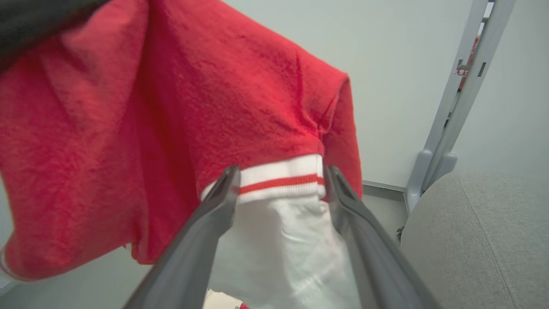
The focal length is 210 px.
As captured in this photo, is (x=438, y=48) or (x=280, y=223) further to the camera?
(x=438, y=48)

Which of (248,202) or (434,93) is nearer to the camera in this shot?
(248,202)

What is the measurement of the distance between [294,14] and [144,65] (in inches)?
24.33

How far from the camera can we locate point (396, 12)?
0.514m

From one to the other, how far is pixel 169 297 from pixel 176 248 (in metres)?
0.014

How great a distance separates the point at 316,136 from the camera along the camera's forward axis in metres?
0.100

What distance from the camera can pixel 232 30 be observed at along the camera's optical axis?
97mm

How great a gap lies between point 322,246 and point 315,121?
0.189ft

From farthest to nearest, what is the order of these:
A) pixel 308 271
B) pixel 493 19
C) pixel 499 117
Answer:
pixel 499 117, pixel 493 19, pixel 308 271

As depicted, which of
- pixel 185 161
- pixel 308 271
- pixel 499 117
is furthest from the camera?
pixel 499 117

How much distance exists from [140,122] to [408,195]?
795 mm

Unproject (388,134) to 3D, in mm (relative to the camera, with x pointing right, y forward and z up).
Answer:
(365, 661, 63)

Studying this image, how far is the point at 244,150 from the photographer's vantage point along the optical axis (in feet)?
0.343

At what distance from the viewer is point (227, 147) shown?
0.107 m

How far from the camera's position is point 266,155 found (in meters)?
0.102

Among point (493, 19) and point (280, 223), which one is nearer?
point (280, 223)

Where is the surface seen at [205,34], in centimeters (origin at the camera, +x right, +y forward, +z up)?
(-3.2, 9.6, 5.6)

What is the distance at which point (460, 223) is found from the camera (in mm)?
313

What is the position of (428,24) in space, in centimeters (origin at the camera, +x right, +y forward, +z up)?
(38.4, 50.3, 32.1)

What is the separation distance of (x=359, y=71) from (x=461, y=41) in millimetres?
246

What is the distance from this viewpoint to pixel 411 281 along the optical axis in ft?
0.178

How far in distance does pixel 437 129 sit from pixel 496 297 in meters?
0.514

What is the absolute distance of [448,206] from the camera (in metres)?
0.355
